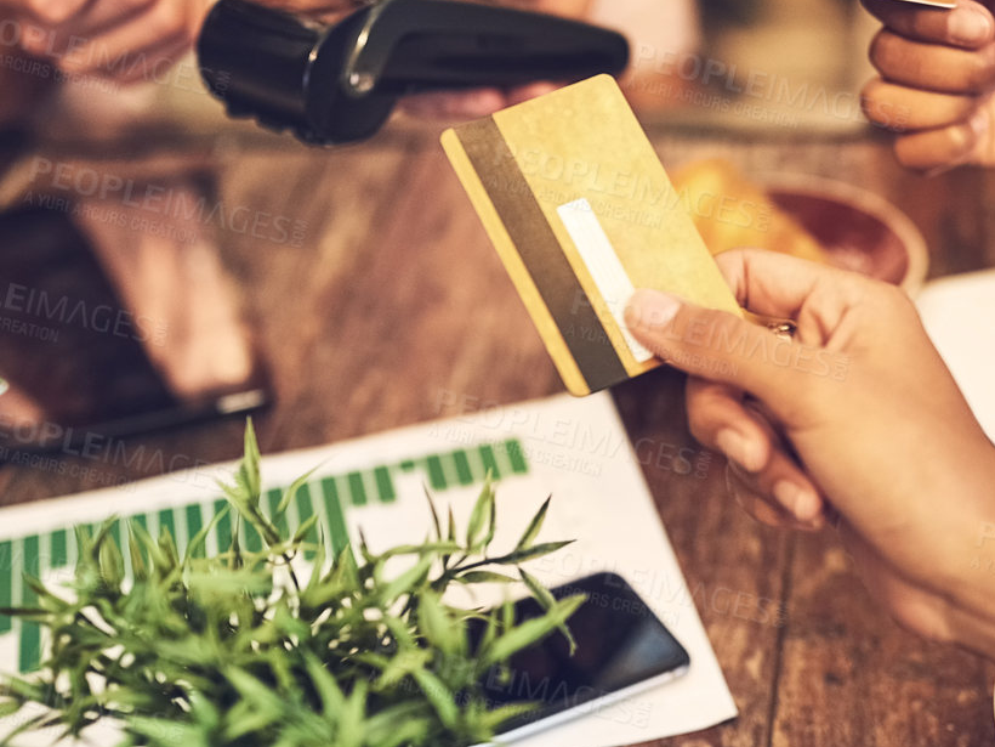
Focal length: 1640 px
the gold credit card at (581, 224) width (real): 51 millimeters.
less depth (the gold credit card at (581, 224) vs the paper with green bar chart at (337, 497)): The gold credit card.
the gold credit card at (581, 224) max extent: 81 millimeters.
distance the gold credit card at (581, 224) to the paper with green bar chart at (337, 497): 161 millimeters.
